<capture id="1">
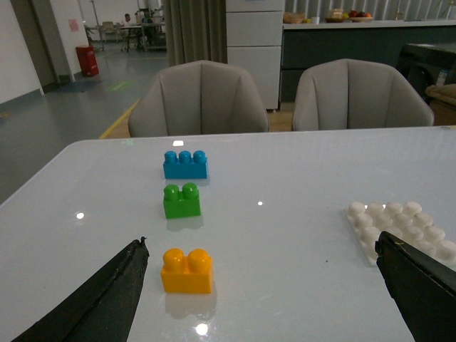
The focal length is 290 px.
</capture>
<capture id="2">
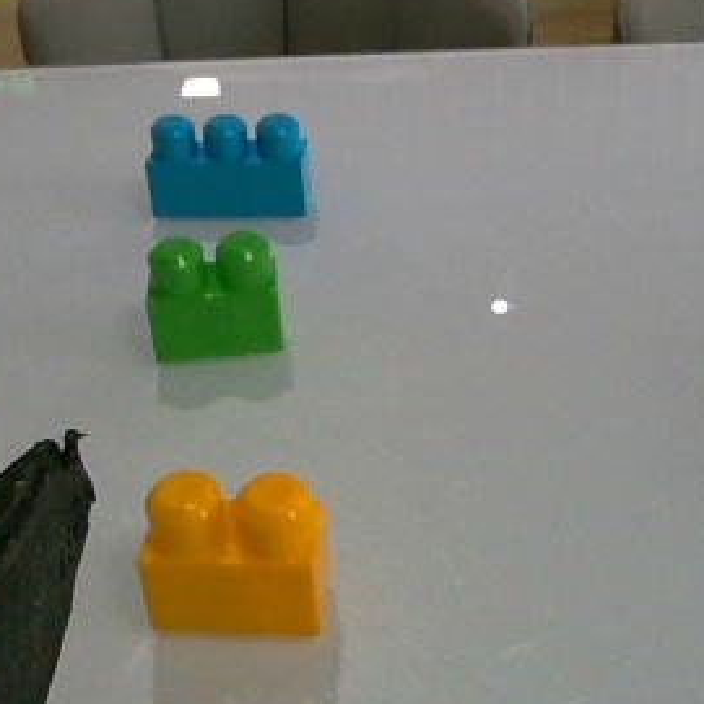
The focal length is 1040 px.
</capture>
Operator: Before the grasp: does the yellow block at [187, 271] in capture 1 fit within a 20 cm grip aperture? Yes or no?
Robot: Yes
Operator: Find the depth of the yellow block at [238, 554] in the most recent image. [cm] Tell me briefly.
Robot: Somewhere near 36.7 cm.
